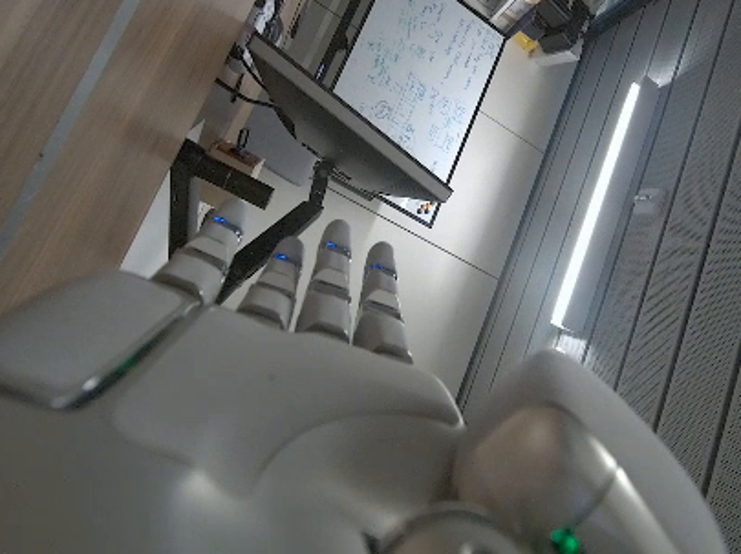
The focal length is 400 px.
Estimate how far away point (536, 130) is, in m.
2.773
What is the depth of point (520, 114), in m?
2.732
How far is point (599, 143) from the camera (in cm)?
231.6
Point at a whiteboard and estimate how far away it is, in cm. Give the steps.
Pixel: (419, 66)
Endpoints: (357, 40), (480, 96)
Size in the image = √((480 - 357)² + (96 - 40)²) = 135 px
Actual size ≈ 75.0 cm
Distance = focal length · actual size / size in the image = 400 · 75.0 / 135 = 222.2 cm
